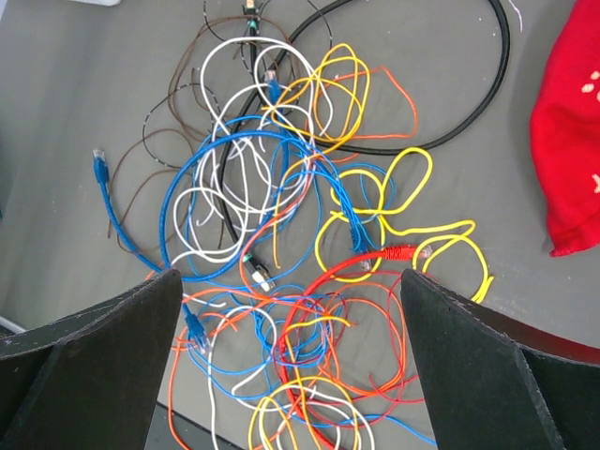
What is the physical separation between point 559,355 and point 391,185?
307 millimetres

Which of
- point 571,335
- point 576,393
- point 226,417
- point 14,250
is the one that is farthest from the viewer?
point 14,250

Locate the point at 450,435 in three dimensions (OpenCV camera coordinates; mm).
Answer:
(42, 58, 102)

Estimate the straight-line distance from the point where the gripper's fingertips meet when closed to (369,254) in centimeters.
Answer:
21.0

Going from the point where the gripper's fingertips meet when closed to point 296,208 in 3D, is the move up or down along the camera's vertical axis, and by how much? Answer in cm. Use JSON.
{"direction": "up", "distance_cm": 4.1}

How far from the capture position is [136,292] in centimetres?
11.2

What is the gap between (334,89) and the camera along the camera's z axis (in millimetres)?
387

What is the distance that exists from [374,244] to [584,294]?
18.4 cm

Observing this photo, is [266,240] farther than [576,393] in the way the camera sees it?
Yes

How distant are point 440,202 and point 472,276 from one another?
7.4 centimetres

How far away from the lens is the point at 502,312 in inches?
12.94

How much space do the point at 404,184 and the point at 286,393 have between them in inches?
9.46

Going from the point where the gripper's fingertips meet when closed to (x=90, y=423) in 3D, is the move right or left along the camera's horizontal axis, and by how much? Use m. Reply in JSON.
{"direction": "left", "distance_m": 0.044}

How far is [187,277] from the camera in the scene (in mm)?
400

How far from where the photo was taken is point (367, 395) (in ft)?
1.142

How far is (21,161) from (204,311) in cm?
34.1

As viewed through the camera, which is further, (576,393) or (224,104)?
(224,104)

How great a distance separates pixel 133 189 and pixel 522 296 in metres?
0.430

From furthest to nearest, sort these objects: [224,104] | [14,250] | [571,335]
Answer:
[14,250]
[224,104]
[571,335]

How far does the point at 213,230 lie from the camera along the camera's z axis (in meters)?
0.409

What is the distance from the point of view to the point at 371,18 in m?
0.385

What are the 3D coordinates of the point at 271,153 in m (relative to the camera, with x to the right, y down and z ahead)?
(-0.031, -0.080, 0.396)

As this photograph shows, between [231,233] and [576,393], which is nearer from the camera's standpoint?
[576,393]

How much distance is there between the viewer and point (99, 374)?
0.285 feet

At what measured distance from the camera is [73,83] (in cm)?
48.1

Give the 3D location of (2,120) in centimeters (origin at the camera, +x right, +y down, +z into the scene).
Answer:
(-41.7, -15.1, 50.8)

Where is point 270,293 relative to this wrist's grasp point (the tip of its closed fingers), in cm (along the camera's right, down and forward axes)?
(-2.7, 4.8, 23.5)
